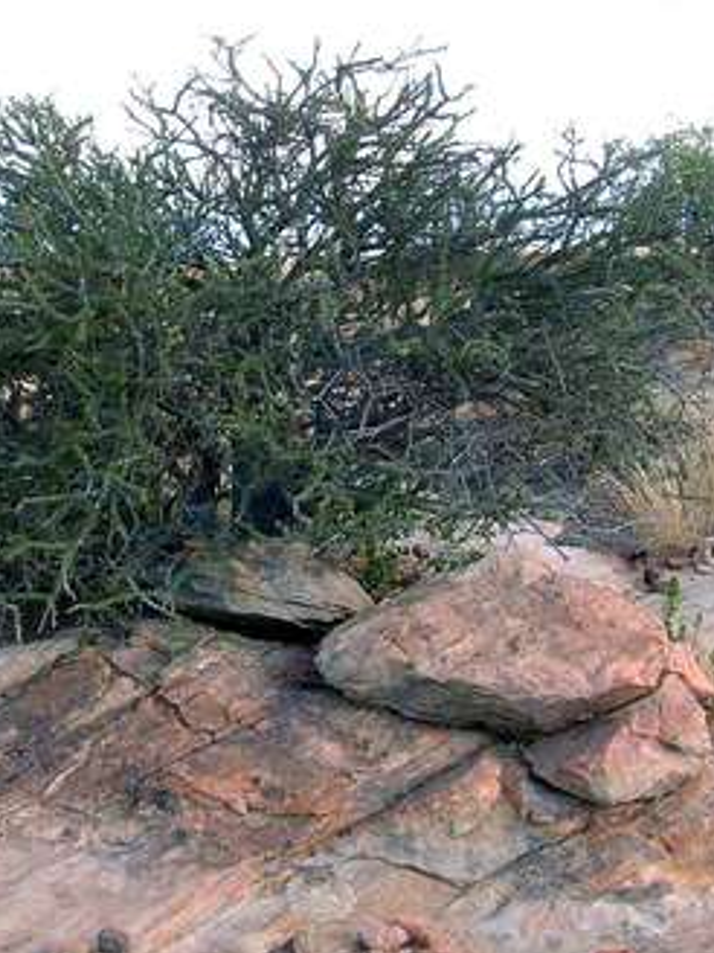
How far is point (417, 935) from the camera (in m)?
4.29
